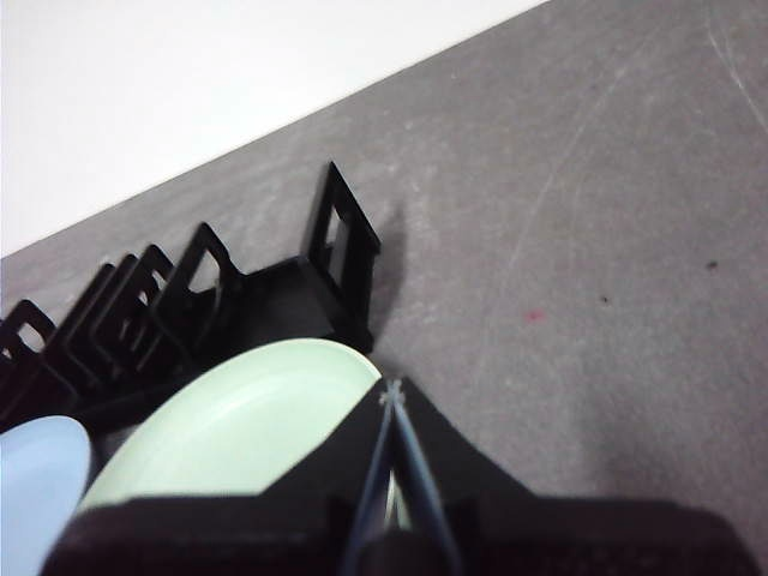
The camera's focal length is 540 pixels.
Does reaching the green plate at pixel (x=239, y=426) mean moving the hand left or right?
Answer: left
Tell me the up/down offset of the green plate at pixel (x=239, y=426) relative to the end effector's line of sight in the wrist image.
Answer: 112 mm down
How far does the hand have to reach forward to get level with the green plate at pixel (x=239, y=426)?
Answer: roughly 142 mm
